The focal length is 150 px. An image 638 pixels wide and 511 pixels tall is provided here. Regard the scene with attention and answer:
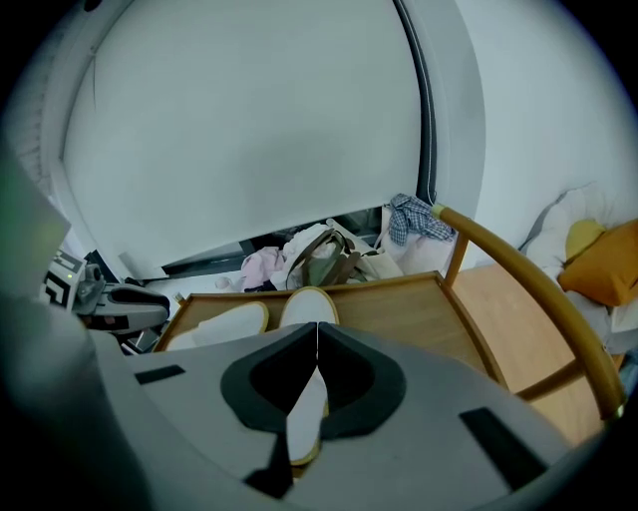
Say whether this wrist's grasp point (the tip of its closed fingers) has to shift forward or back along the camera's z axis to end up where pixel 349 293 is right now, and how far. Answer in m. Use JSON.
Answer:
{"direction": "forward", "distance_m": 0.179}

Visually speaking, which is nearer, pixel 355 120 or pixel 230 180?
pixel 355 120

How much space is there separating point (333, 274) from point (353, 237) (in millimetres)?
238

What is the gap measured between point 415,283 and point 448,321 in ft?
0.312

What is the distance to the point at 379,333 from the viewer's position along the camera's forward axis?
20.8 cm

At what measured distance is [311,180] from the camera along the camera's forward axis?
1.833 ft

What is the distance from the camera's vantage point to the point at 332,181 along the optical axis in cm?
56.7

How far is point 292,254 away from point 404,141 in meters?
0.646

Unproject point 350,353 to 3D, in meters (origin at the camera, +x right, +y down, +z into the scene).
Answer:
(0.015, 0.053, 0.070)

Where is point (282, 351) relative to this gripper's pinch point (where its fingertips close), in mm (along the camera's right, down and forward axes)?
(-13, -2, -37)

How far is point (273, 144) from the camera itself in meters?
0.463

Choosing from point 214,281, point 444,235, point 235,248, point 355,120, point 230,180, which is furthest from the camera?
point 235,248

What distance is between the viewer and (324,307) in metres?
0.255

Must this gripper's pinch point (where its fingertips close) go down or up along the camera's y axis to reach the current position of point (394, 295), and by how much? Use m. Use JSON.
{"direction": "down", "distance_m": 0.025}

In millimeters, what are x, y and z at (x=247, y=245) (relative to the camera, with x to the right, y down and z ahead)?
(-376, -44, 728)

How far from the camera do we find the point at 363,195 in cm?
61.1

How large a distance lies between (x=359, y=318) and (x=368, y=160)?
0.563 metres

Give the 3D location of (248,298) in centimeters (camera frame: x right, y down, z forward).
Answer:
(-17.0, 10.7, 32.7)

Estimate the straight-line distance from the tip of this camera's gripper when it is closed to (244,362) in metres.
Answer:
0.059

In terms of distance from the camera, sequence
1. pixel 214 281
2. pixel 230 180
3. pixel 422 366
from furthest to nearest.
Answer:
pixel 214 281 → pixel 230 180 → pixel 422 366

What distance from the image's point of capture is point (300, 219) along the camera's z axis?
663mm

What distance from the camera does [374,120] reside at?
0.420m

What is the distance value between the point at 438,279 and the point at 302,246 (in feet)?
1.505

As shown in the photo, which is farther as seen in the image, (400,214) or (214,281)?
(214,281)

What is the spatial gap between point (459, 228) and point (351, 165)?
0.472 meters

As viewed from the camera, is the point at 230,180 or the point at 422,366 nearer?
the point at 422,366

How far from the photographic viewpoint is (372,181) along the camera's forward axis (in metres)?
0.573
